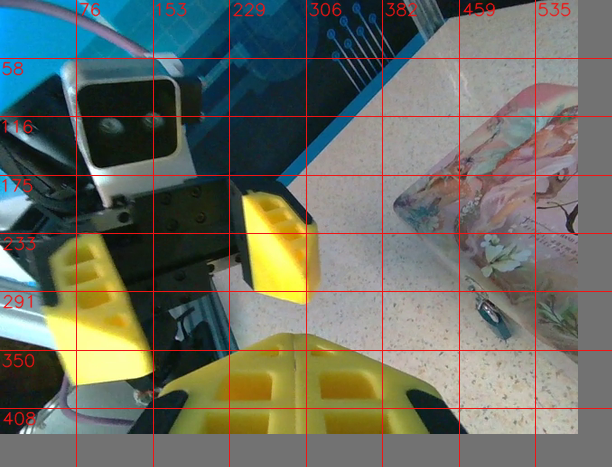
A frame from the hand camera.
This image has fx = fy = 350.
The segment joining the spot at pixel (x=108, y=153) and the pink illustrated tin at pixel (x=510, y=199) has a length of 27.5 cm.
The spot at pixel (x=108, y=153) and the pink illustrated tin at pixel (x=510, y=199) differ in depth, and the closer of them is the spot at pixel (x=108, y=153).
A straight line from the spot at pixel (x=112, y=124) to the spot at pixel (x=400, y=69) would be 71.0 cm long.
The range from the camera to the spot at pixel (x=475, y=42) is 60.0 cm.
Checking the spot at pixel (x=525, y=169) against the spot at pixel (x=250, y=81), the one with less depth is the spot at pixel (x=525, y=169).
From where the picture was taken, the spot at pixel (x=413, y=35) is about 79.2 cm away.
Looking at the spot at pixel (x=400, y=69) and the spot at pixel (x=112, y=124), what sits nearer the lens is the spot at pixel (x=112, y=124).
